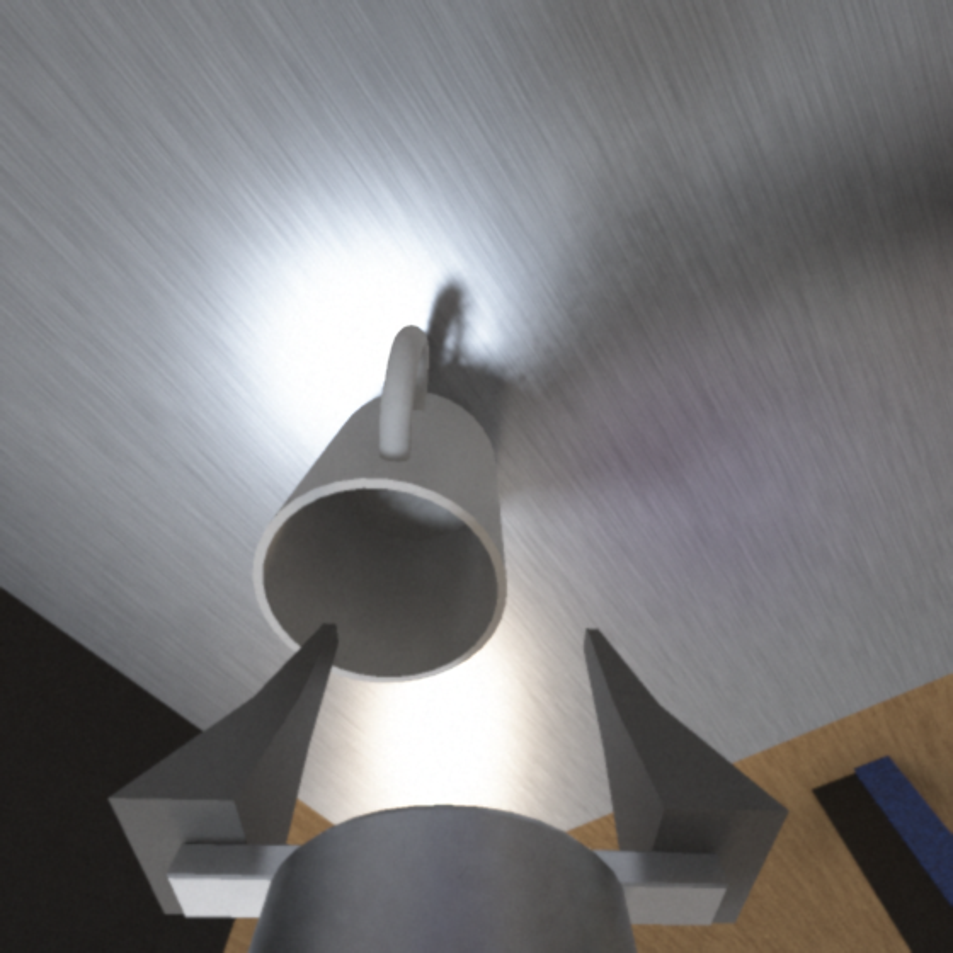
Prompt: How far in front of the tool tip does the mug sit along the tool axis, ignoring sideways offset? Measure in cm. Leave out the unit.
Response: 8.8

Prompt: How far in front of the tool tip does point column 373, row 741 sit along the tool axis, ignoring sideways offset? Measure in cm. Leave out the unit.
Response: 9.7

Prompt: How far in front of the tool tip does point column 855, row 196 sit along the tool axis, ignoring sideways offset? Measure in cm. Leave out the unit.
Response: 10.1

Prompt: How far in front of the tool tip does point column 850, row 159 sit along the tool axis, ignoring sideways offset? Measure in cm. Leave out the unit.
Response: 10.1

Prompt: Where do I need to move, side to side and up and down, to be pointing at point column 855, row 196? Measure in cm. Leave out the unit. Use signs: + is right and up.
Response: 15.2, 12.9

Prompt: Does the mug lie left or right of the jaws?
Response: left

